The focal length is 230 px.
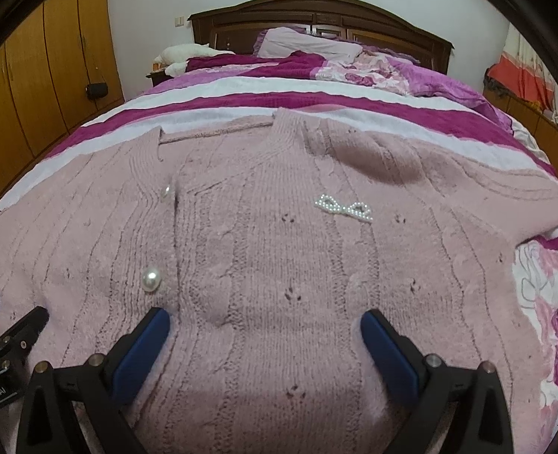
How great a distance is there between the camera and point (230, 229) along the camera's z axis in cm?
12.2

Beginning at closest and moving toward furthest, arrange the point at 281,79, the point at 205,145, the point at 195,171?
1. the point at 195,171
2. the point at 205,145
3. the point at 281,79

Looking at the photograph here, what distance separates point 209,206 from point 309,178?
7.3cm

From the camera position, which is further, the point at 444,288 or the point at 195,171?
the point at 195,171

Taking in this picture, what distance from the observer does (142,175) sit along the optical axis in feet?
0.56

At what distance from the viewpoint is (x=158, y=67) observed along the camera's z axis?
1.29 metres

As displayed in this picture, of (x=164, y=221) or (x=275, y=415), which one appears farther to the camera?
(x=164, y=221)

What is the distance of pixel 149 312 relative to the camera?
0.08 meters

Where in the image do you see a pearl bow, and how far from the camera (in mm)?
[339, 208], 137 mm

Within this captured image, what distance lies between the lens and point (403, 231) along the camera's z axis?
124mm

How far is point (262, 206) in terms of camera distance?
0.443 ft

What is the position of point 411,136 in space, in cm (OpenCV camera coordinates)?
(16.3, -11.3, 23.1)

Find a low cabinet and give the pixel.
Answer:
(537, 113)

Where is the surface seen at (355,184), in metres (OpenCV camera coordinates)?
(0.056, -0.032, 0.159)

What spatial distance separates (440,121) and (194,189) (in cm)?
43.5

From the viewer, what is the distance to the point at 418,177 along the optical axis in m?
0.16

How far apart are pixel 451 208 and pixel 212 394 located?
19.5 cm

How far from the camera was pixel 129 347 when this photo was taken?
0.06 meters

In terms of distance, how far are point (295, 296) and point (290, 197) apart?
0.07 m
